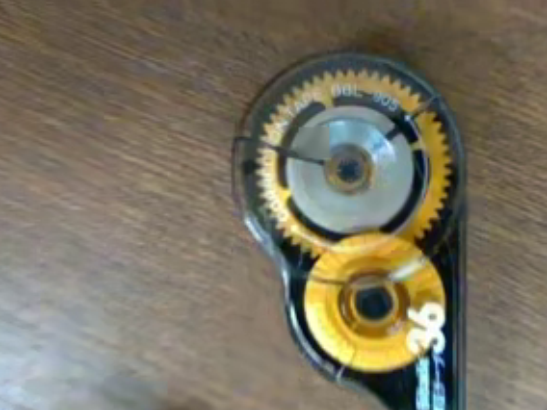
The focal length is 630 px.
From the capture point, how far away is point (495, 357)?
136 mm

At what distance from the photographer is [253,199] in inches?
5.18

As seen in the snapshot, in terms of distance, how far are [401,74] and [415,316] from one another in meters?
0.05

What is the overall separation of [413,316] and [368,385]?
0.02m

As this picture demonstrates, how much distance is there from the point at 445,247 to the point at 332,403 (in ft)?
0.16

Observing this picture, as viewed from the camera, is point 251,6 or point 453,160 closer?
point 453,160

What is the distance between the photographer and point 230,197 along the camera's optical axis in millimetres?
147

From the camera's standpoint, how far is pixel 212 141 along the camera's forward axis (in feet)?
0.48

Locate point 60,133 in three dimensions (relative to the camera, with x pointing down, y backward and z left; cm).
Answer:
(-1.6, -15.5, 4.9)

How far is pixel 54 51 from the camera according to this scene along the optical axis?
15.3cm

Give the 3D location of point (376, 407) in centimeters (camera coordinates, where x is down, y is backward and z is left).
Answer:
(4.7, -14.3, -2.4)

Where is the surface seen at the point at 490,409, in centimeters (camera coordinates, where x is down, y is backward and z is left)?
(4.7, -13.7, -5.0)

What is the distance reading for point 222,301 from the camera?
149mm

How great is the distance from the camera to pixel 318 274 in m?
0.13

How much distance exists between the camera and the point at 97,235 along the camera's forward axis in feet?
0.51

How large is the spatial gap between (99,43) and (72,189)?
0.113 ft

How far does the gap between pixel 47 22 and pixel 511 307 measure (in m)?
0.12

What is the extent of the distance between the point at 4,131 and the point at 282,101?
0.233 ft

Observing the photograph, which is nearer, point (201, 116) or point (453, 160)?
point (453, 160)

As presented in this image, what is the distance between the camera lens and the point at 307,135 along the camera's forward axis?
0.13m

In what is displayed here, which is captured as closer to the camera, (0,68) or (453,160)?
(453,160)
